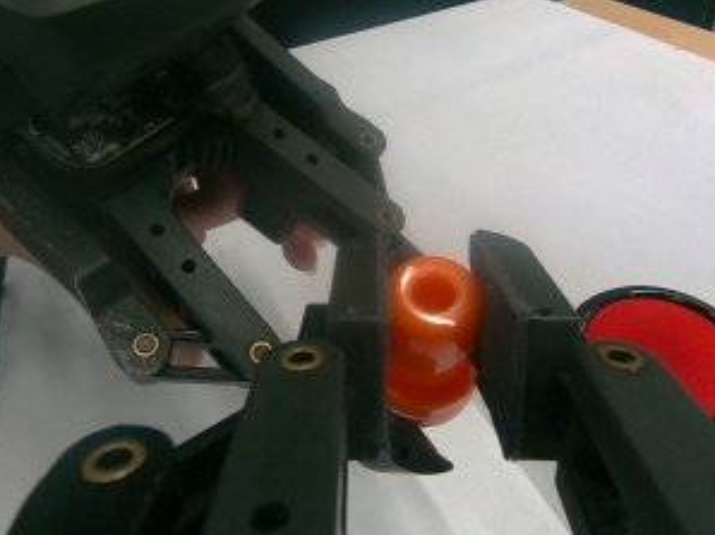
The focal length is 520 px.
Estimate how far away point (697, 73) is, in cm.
38.4
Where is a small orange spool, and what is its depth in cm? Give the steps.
Location: (435, 289)
Edges: (432, 423), (436, 258)
Span in the image = √((436 − 432)² + (423 − 258)²) = 165 px
Physical span ≈ 3.0 cm
Distance = focal length × physical span ÷ span in the image = 520 × 3.0 ÷ 165 = 9.5 cm
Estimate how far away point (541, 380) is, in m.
0.074
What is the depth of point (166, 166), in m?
0.112
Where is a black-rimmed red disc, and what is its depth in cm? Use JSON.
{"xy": [653, 317], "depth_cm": 20.5}
